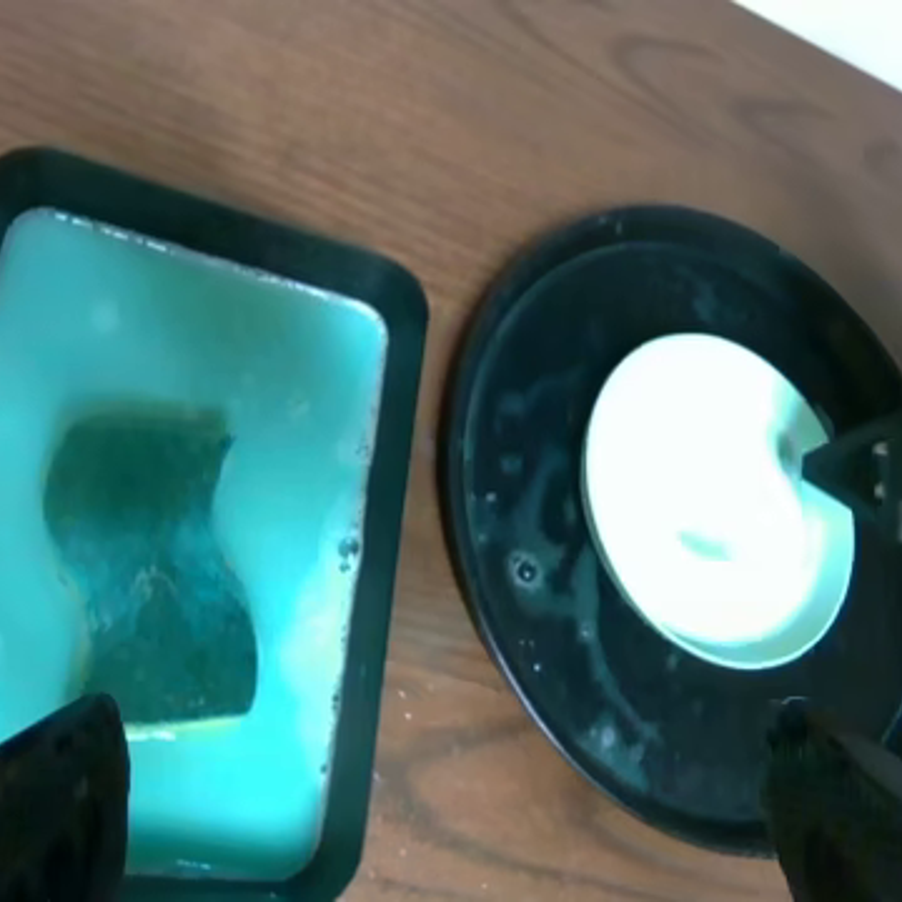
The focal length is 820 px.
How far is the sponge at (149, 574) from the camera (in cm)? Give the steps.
True size ≈ 12.4 cm
Edges: (128, 415), (169, 720)
Size in pixels = sqrt((169 - 128)^2 + (720 - 415)^2) = 308 px
Depth = focal length * true size / size in pixels = 820 * 12.4 / 308 = 33.0 cm
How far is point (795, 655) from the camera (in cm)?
44.7
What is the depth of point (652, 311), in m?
0.474
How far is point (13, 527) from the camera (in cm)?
31.1
